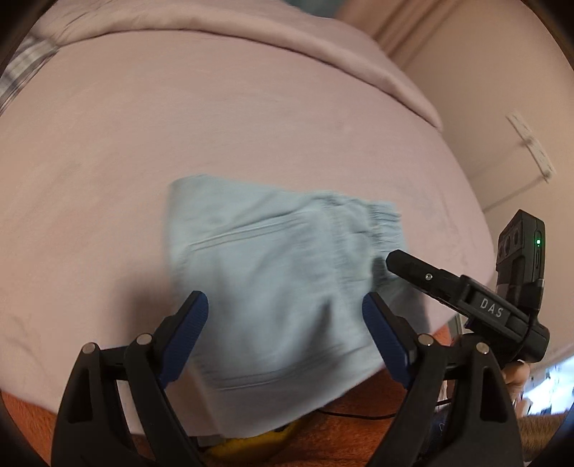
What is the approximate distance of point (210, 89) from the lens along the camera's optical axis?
241 millimetres

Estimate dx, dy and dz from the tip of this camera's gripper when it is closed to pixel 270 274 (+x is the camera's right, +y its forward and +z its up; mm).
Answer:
(-12, 40, 4)

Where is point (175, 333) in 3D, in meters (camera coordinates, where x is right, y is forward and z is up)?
(-0.045, 0.075, -0.039)

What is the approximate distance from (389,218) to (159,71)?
1.324 ft

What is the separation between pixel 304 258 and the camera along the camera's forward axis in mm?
183

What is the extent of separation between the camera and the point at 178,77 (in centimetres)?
24.2

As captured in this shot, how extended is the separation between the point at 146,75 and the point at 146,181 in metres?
0.231

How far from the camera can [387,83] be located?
40.6 cm

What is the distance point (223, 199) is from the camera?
0.184 metres

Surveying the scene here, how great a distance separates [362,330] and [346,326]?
19 mm

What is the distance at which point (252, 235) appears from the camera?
178 millimetres

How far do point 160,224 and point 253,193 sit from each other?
3.41 inches

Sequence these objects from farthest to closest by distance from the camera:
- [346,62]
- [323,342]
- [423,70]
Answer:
[423,70], [346,62], [323,342]

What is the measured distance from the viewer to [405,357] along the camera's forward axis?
0.063 metres

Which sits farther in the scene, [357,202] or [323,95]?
[323,95]

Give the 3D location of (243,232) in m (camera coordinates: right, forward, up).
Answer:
(-0.034, 0.176, 0.003)

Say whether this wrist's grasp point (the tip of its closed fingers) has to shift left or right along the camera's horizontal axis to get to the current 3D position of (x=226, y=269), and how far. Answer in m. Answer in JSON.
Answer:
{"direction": "left", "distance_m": 0.045}

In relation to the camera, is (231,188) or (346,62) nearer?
(231,188)

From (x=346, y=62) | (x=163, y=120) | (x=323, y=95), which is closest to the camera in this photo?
(x=163, y=120)

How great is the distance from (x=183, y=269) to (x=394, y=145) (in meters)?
0.333

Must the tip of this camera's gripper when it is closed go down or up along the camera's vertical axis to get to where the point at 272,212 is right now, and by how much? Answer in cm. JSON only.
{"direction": "up", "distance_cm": 5.5}

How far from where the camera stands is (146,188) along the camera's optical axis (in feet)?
0.550

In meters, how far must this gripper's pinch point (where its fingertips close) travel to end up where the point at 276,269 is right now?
0.044

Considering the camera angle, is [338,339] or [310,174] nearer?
[338,339]

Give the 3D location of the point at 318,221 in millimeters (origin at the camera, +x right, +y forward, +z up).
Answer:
(30, 199, 13)

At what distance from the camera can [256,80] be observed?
0.269 m

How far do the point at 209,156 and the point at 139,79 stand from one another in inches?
8.75
